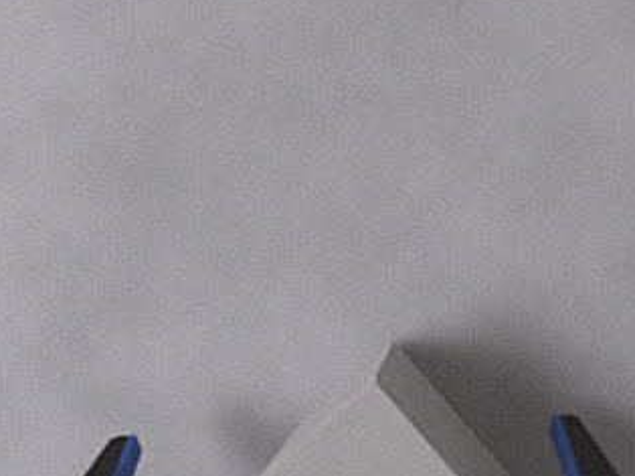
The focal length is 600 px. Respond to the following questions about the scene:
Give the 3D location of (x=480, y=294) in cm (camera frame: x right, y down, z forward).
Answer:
(4.2, 1.4, 14.9)

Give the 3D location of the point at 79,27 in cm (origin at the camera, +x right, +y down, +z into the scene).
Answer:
(-6.5, -5.9, 17.2)

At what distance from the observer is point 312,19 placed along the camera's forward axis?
0.158m

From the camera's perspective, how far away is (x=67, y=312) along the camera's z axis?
172mm

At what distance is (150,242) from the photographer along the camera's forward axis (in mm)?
168

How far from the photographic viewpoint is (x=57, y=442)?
0.173 metres

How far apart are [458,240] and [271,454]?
7.5 cm

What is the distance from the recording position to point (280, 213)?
0.160 meters

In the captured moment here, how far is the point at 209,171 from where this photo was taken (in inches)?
6.46

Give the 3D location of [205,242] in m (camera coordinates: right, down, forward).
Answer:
(-0.030, 0.001, 0.164)

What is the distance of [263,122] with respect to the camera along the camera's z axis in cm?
16.1

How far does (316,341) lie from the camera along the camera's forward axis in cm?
15.8

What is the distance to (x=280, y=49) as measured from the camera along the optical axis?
160mm
